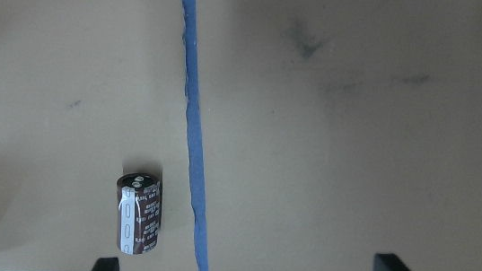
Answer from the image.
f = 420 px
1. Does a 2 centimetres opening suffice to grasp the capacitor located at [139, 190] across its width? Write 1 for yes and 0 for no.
0
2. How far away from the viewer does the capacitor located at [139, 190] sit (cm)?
28.4
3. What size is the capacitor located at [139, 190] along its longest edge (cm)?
5.6
